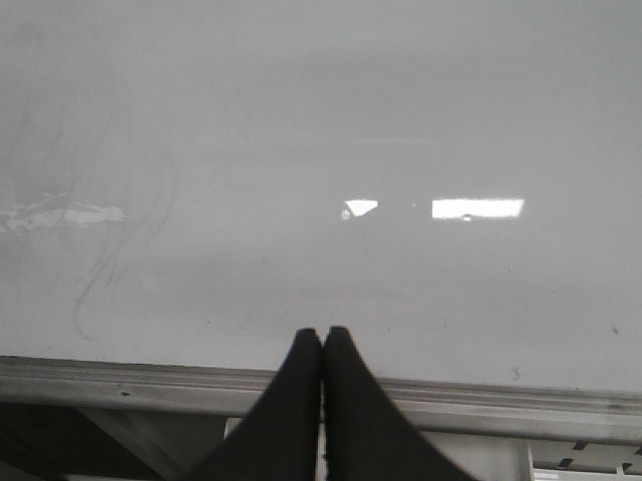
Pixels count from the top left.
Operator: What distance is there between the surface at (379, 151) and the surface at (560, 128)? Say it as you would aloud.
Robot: seven centimetres
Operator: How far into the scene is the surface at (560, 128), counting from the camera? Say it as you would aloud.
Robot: eighteen centimetres
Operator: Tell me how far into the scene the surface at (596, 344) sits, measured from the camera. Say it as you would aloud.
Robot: nineteen centimetres
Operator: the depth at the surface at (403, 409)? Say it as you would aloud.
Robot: twenty centimetres
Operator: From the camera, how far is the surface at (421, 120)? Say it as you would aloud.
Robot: nineteen centimetres
